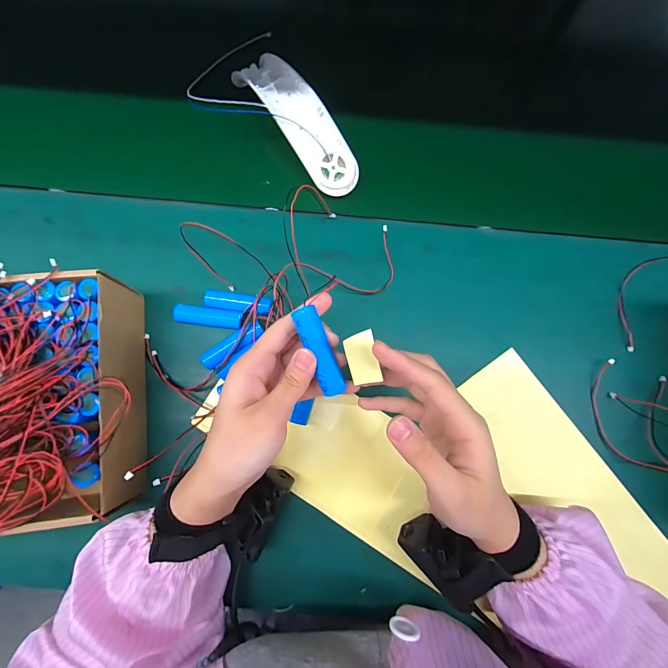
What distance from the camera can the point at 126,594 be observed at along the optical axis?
0.743 feet

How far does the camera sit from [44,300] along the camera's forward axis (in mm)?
284

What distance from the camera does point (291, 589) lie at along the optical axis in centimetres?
30.9

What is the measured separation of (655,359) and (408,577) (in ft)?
1.08

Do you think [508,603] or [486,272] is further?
[486,272]

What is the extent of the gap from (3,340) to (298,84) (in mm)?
367

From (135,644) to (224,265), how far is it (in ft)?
1.01

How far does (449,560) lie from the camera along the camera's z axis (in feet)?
0.82

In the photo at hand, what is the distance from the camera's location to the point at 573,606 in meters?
0.23

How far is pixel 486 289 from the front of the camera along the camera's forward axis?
1.244ft

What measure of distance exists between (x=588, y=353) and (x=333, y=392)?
0.29m

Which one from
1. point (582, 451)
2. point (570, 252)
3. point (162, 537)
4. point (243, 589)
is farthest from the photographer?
point (570, 252)

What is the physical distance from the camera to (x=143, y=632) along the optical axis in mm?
239

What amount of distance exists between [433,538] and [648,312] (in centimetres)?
32.0

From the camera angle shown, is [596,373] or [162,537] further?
[596,373]

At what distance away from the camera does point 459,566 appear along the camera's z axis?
9.59 inches

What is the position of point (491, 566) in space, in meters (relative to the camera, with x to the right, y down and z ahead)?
(0.109, 0.160, 0.233)

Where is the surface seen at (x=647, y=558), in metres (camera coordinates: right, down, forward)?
(0.295, 0.212, 0.319)

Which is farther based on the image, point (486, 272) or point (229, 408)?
point (486, 272)

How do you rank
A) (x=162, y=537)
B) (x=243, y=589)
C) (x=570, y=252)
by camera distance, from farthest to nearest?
1. (x=570, y=252)
2. (x=243, y=589)
3. (x=162, y=537)

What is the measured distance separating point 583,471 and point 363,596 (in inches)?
9.90

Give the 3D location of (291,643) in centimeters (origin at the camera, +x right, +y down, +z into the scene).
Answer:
(-3.0, 22.0, 24.0)

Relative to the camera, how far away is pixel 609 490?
0.33 meters
